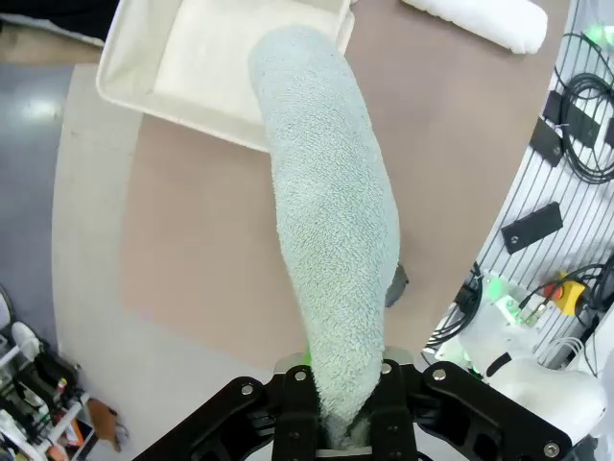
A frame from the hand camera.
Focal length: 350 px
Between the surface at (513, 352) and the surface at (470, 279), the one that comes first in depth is the surface at (513, 352).
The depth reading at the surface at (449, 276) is 54.0 centimeters.
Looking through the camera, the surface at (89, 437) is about 220.3 centimeters away.
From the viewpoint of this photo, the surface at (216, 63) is 46.7 centimeters away.
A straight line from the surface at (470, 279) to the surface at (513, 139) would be 32.5 centimeters long.
